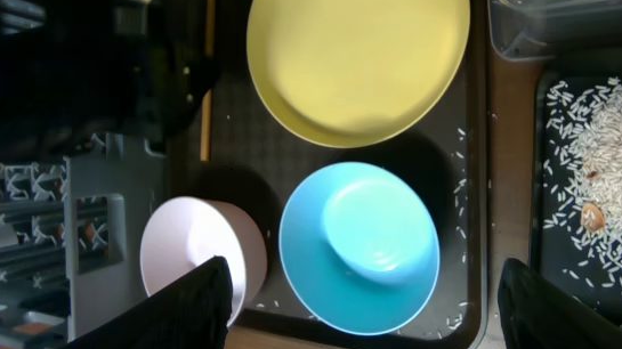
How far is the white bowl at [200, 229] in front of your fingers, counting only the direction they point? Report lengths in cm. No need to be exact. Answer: 21 centimeters
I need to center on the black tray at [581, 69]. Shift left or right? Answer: Right
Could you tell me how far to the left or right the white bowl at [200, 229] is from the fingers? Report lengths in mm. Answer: Left by 152 millimeters
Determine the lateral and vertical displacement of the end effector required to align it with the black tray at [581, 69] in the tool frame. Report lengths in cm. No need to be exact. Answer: Right by 14 centimeters / up by 2 centimeters
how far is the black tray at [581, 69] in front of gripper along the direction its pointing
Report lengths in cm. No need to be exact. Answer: 17 centimeters
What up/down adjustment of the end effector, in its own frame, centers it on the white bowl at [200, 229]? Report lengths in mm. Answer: Down by 137 millimeters
